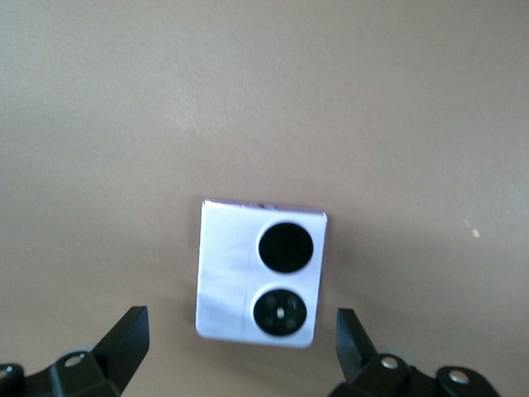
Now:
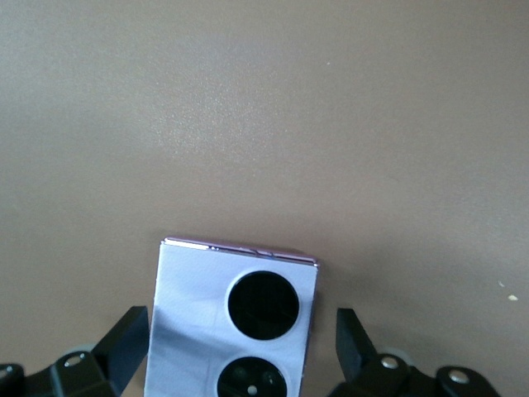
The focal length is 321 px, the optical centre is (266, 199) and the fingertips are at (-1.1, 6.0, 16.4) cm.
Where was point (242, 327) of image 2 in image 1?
[270, 264]
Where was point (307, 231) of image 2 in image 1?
[316, 191]
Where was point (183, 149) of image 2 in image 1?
[213, 129]
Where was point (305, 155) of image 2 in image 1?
[312, 129]
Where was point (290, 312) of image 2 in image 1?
[307, 251]
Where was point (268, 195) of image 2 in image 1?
[283, 163]
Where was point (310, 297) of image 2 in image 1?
[321, 241]
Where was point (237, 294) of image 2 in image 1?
[265, 239]
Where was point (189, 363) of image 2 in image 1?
[231, 296]
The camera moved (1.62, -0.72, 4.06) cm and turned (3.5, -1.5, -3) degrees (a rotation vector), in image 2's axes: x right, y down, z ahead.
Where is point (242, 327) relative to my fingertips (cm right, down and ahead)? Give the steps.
In image 1: (270, 264)
Lens distortion: small
With the camera's turn undone = (270, 264) rotated by (-3.5, 1.5, 3) degrees = (275, 285)
Shift in y = 285 - 327 = -42 px
Pixels from centre = 285 - 199 = 86 px
Depth = (focal length * move down - pixels from centre * move ahead) / shift = (321 * (-0.72) - 86 * 4.06) / (-42) = (-231.12 - 349.16) / (-42) = -580.28 / (-42) = 13.8 cm
Right of the camera = (x - centre x) * depth / focal length = (242 - 266) * 13.8 / 321 = -1.0 cm
Down from the camera = (y - centre y) * depth / focal length = (327 - 199) * 13.8 / 321 = 5.5 cm
From the fingertips = (right, down, depth) - fingertips = (-1.0, 5.5, 13.8) - (-1.1, 6.0, 16.4) = (0.1, -0.5, -2.6) cm
Between the fingers? maybe
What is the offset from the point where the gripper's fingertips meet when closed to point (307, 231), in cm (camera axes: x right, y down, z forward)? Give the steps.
In image 1: (316, 191)
Lens distortion: small
With the camera's turn undone = (316, 191) rotated by (-3.5, 1.5, 3) degrees = (325, 213)
Shift in x = 325 - 307 = 18 px
Pixels from centre = 325 - 266 = 59 px
Depth = (focal length * move right - pixels from centre * move ahead) / shift = (321 * 1.62 - 59 * 4.06) / 18 = (520.02 - 239.54) / 18 = 280.48 / 18 = 15.6 cm
Right of the camera = (x - centre x) * depth / focal length = (307 - 266) * 15.6 / 321 = 2.0 cm
Down from the camera = (y - centre y) * depth / focal length = (231 - 199) * 15.6 / 321 = 1.6 cm
From the fingertips = (right, down, depth) - fingertips = (2.0, 1.6, 15.6) - (-1.1, 6.0, 16.4) = (3.1, -4.4, -0.8) cm
Between the fingers? no
